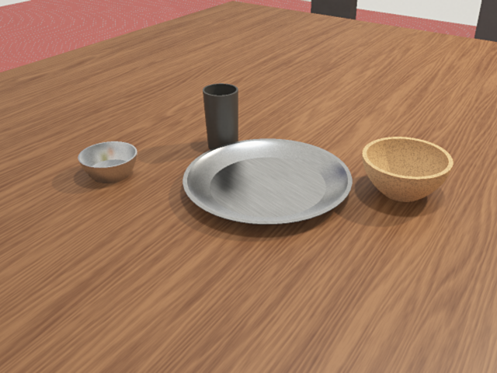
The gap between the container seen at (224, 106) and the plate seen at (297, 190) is 0.6 cm.
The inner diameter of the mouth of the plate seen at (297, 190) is 18.6 cm.
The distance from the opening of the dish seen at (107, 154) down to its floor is 2.1 cm.
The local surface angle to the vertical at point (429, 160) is 25 deg.
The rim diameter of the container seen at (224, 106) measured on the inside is 4.1 cm.
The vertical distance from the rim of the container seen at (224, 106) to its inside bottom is 7.3 cm.
